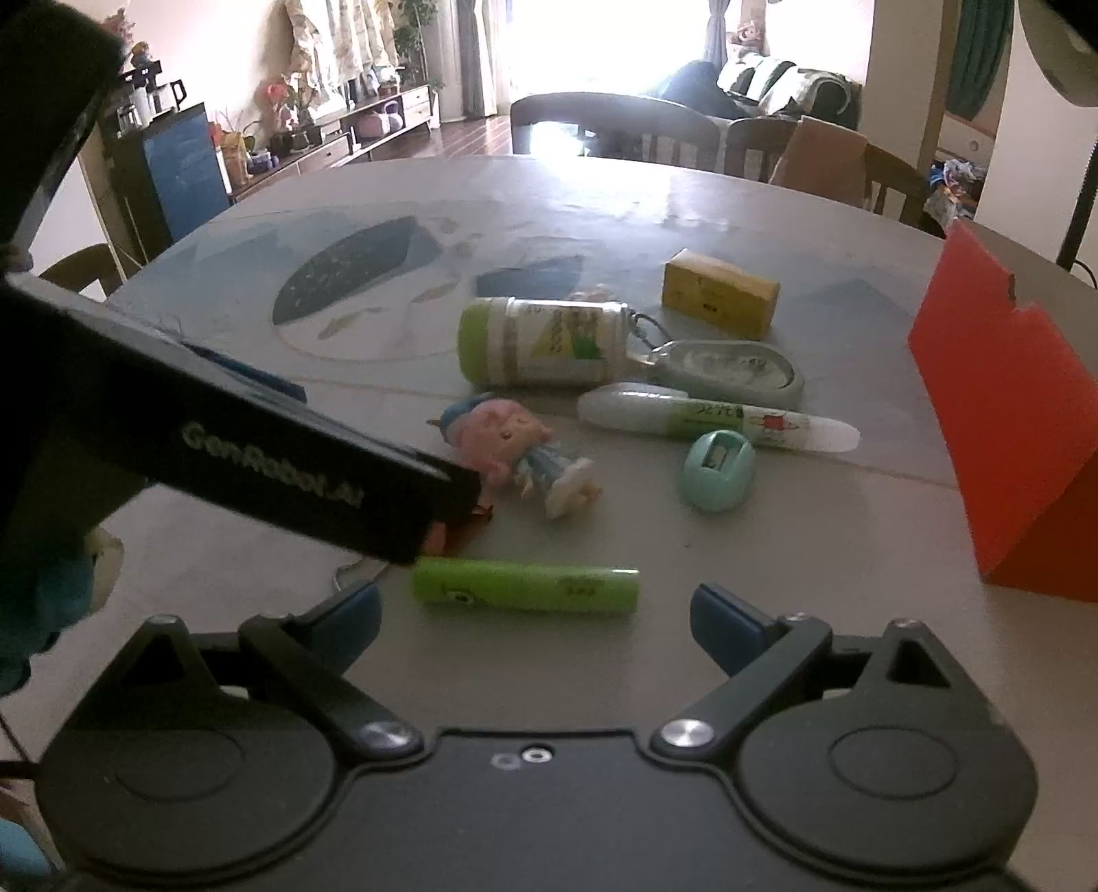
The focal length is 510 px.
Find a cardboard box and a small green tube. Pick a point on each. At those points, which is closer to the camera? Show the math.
Cardboard box: at (711, 289), depth: about 26.2 cm
Small green tube: at (440, 580), depth: about 16.1 cm
Comparison: 16.1 < 26.2
Answer: small green tube
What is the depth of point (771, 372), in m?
0.23
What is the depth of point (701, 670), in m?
0.15
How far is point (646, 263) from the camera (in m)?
0.33
